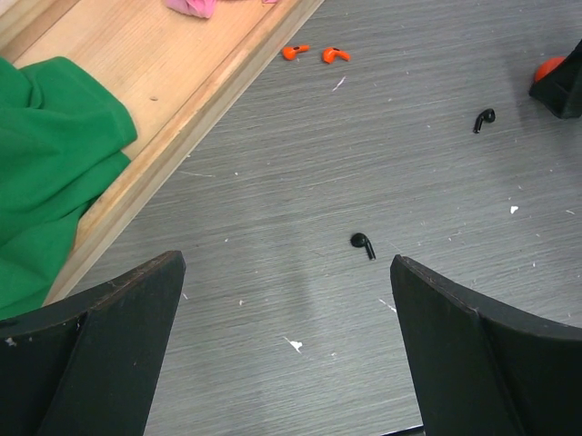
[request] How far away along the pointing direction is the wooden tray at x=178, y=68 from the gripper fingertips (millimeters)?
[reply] 304
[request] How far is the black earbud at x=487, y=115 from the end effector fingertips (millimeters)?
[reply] 362
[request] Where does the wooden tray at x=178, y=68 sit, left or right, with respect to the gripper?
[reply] left
